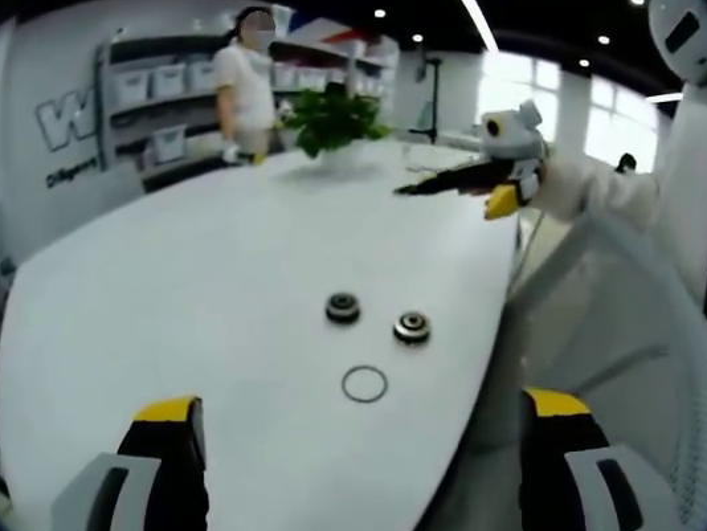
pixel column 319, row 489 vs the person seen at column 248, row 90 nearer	pixel column 319, row 489
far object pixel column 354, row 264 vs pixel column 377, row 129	pixel column 377, row 129
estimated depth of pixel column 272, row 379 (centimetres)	25.9
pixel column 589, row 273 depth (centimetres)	23.2
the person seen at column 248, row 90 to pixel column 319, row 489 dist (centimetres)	153.7
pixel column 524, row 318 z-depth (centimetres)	32.8
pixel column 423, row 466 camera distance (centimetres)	18.3
